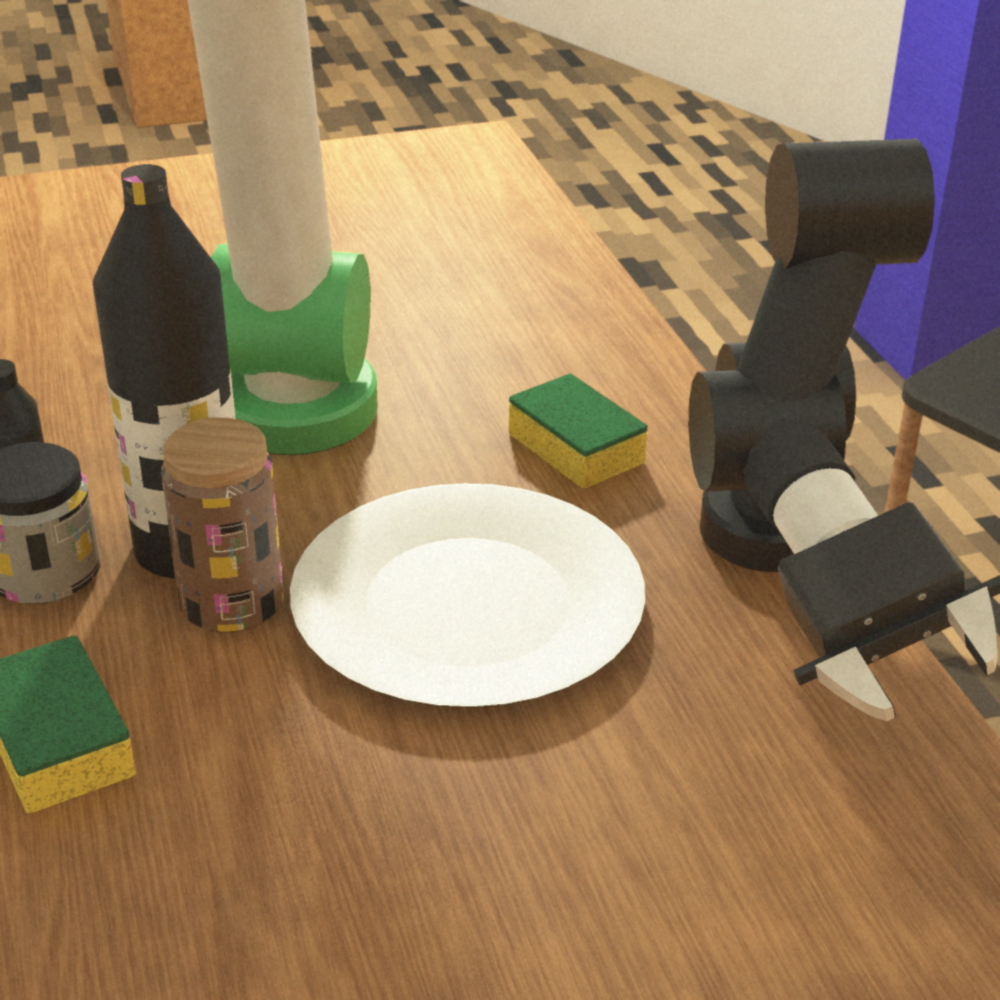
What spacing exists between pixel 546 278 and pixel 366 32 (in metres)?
3.360

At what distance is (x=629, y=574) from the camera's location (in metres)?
1.210

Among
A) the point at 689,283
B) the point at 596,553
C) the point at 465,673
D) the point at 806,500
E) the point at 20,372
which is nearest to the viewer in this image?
the point at 806,500

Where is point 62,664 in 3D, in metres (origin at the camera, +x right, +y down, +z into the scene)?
(-0.294, 0.111, 1.086)

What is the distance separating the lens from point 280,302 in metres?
1.303

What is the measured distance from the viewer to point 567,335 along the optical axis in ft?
5.035

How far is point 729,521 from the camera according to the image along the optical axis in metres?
1.234

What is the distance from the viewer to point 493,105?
4.304 metres

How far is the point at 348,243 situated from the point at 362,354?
333 millimetres

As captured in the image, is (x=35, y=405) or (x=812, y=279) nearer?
(x=812, y=279)

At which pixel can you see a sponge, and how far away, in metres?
(577, 430), 1.329 metres

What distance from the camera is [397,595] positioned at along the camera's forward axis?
3.958 ft

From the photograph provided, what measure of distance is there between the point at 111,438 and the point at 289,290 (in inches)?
8.62

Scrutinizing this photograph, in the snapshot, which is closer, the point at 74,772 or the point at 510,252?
the point at 74,772

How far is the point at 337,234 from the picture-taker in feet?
5.593

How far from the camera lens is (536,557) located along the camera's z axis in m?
1.246

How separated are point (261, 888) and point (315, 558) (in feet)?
1.012

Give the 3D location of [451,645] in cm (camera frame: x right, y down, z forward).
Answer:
(-3.5, 10.5, 116.0)
